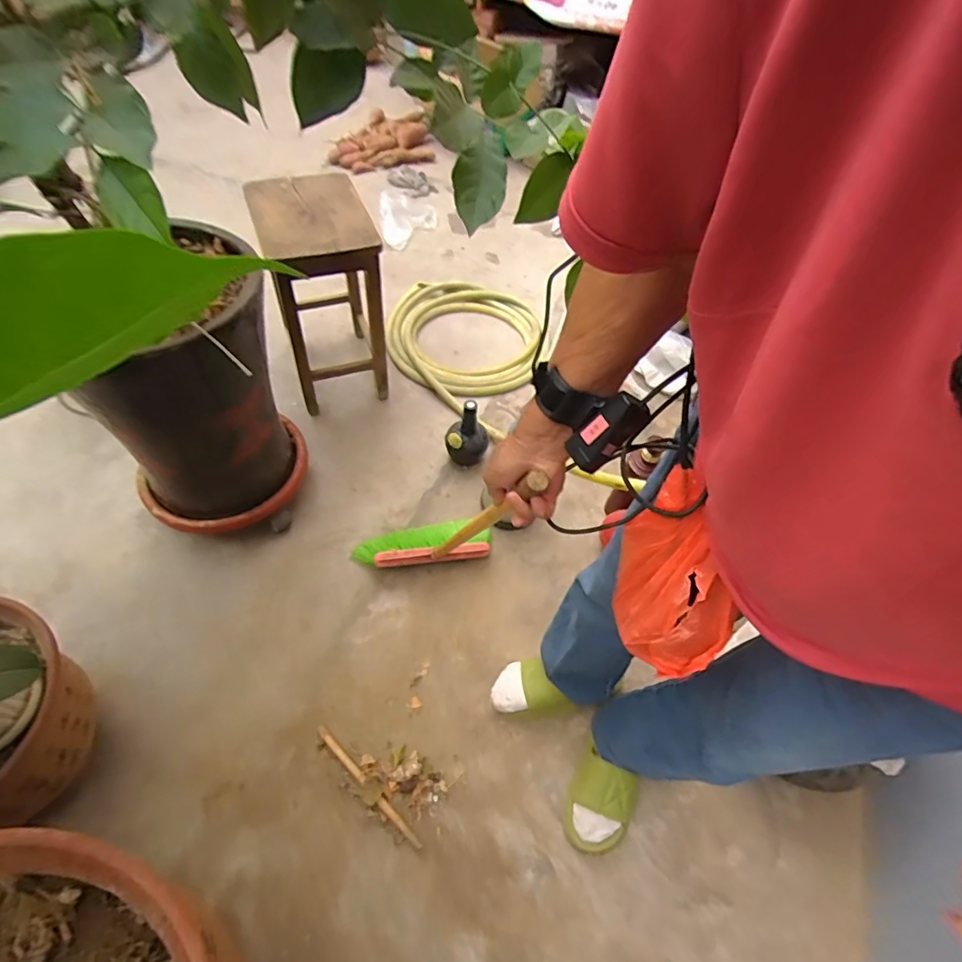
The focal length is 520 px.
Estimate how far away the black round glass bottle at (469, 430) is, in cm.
123.2
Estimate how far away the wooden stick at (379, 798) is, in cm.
87.1
